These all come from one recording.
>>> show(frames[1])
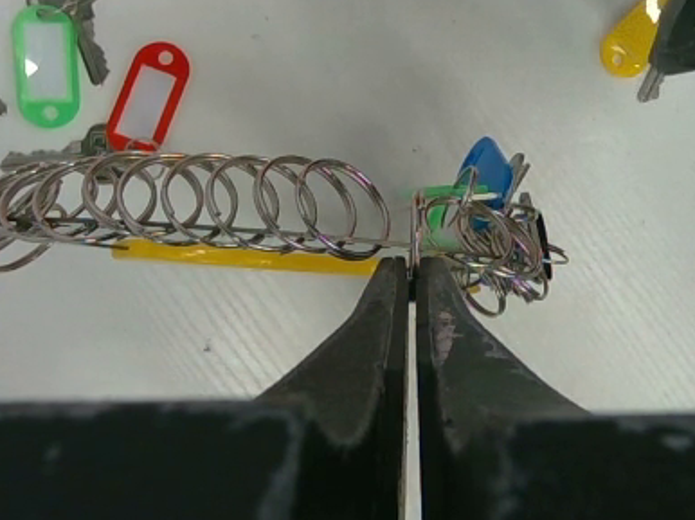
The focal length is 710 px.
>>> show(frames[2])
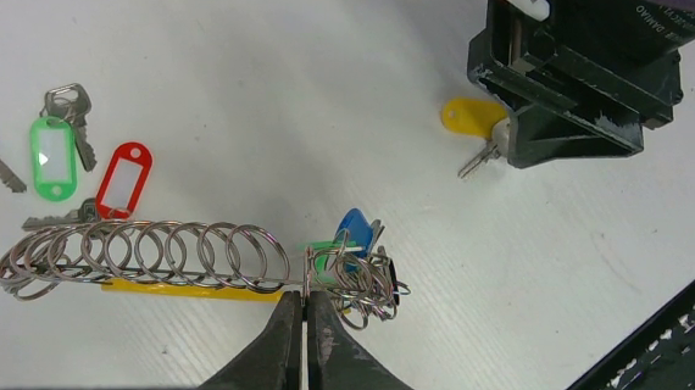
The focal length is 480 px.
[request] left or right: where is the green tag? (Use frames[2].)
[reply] left
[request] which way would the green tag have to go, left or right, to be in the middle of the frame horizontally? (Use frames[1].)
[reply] right
